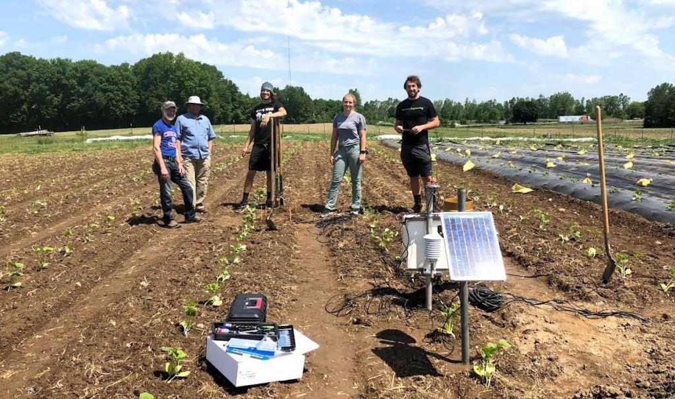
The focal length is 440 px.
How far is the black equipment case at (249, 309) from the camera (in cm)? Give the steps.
Endpoints: (229, 307), (267, 307)
Real size: about 29.9 cm
Apparent size = 267 - 229 = 38 px
Depth = focal length * real size / apparent size = 440 * 29.9 / 38 = 346.2 cm
